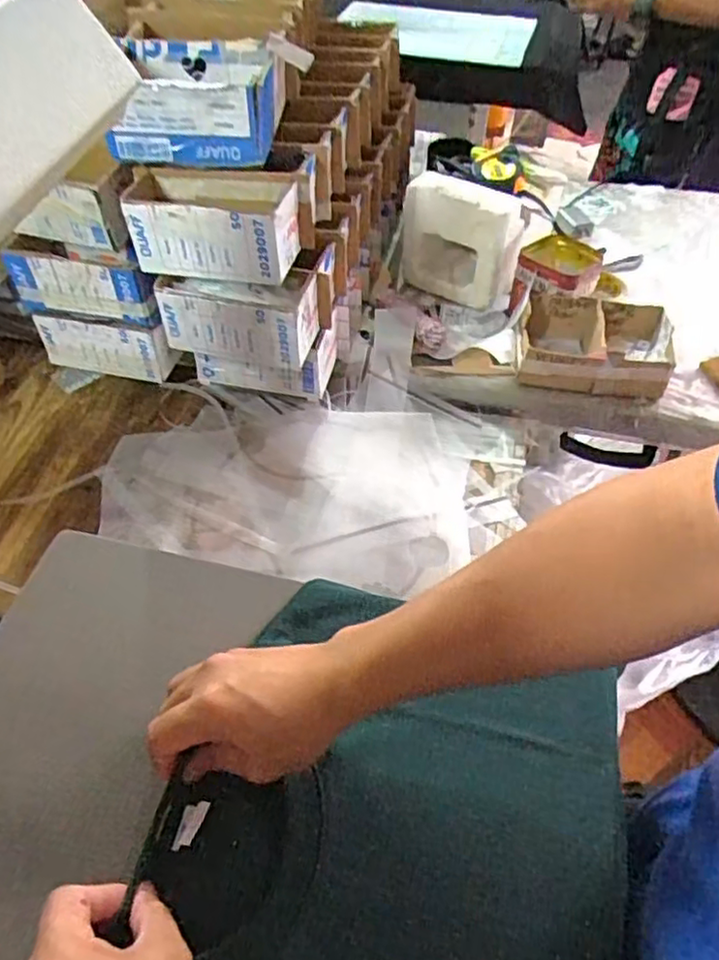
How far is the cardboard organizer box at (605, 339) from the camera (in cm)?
80.9
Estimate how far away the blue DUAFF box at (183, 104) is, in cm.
65.0
